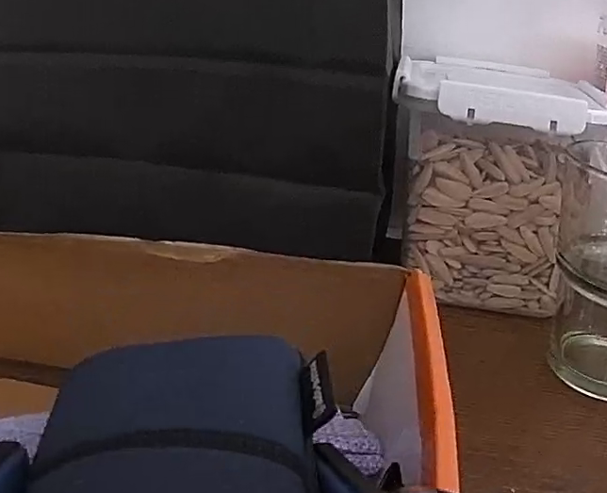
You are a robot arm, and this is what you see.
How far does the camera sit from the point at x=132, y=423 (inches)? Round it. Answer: Approximately 5 in.
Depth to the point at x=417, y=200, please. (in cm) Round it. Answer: The camera is 37 cm from the point at x=417, y=200.
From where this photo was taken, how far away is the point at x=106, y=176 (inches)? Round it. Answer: That's 16 in.
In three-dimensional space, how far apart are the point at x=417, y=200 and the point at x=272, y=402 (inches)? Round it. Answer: Approximately 10 in.
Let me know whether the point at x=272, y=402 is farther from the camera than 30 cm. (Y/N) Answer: N.
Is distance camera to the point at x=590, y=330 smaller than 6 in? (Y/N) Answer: N.
